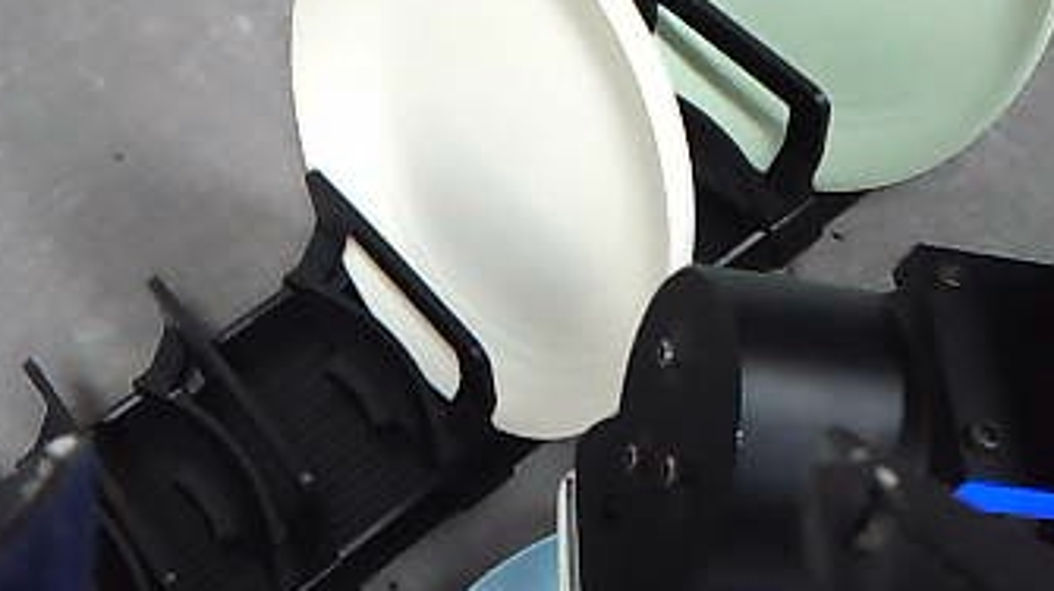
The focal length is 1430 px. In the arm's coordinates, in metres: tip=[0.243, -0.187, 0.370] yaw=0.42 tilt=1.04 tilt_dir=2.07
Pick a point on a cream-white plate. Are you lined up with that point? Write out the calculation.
Cream-white plate: pixel (495, 146)
Going straight down, the gripper lands: below the picture
Gap right in the picture ≈ -0.023 m
Gap up in the picture ≈ 0.265 m
Picture right, in the arm's axes = (cos(yaw), sin(yaw)) = (cos(0.42), sin(0.42)) = (0.913, 0.408)
Picture up, in the arm's axes = (-sin(yaw), cos(yaw)) = (-0.408, 0.913)
Move = gap right × picture right + gap up × picture up = -0.023 × (0.913, 0.408) + 0.265 × (-0.408, 0.913) = (-0.129, 0.233) m
New position = tip + move = (0.243, -0.187) + (-0.129, 0.233) = (0.114, 0.046) m
Length of the move = √((-0.129)² + 0.233²) = 0.266 m
Lined up (within 0.02 m)? 0.266 ≥ 0.02, so no
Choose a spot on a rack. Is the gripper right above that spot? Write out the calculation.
Rack: pixel (246, 479)
Going straight down, the gripper lands: below the picture
Gap right in the picture ≈ -0.126 m
Gap up in the picture ≈ 0.182 m
Picture right, in the arm's axes = (cos(yaw), sin(yaw)) = (cos(0.42), sin(0.42)) = (0.913, 0.408)
Picture up, in the arm's axes = (-sin(yaw), cos(yaw)) = (-0.408, 0.913)
Move = gap right × picture right + gap up × picture up = -0.126 × (0.913, 0.408) + 0.182 × (-0.408, 0.913) = (-0.189, 0.115) m
New position = tip + move = (0.243, -0.187) + (-0.189, 0.115) = (0.054, -0.072) m
Length of the move = √((-0.189)² + 0.115²) = 0.221 m
Lined up (within 0.02 m)? 0.221 ≥ 0.02, so no
